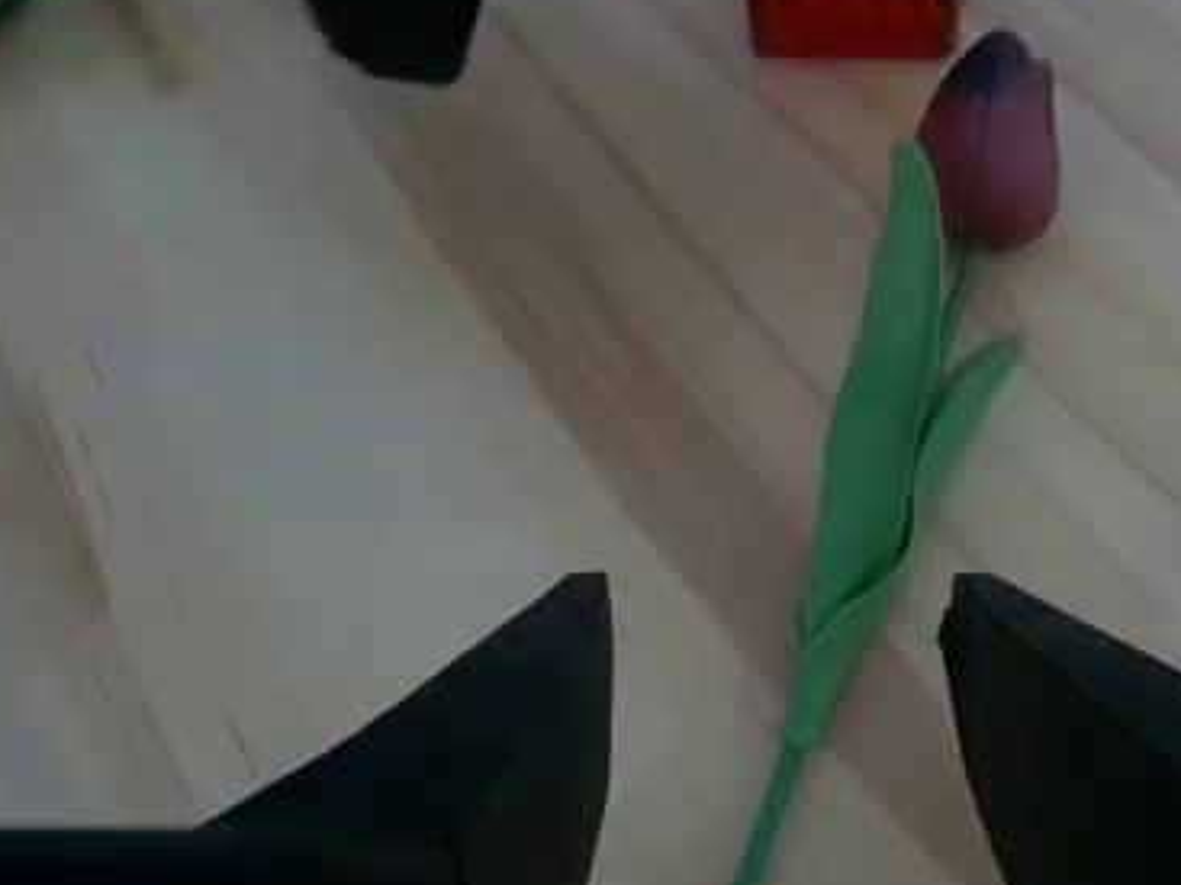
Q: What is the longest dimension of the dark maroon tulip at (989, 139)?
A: 4.5 centimetres.
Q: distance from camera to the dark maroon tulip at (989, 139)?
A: 21.7 centimetres.
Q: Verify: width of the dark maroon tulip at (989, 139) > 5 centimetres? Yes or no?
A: No.
